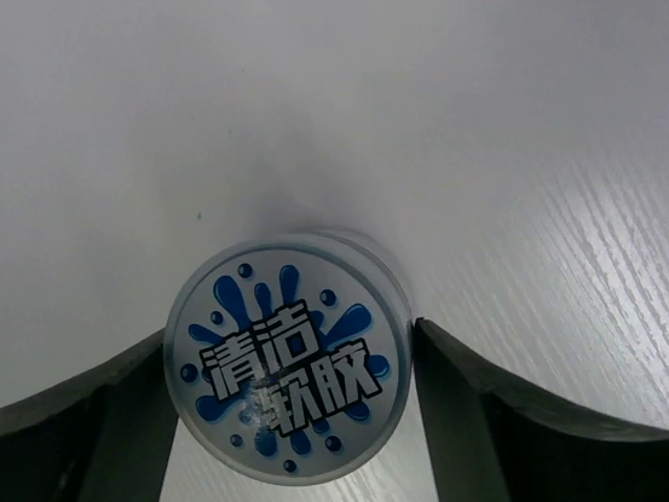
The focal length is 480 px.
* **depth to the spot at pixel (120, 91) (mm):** 189
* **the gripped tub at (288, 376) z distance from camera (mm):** 117
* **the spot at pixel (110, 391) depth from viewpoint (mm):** 90
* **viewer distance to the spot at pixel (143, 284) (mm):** 196
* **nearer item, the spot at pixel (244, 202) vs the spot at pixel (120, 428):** spot at pixel (120, 428)
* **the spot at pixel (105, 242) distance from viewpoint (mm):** 197
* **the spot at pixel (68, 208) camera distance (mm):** 198
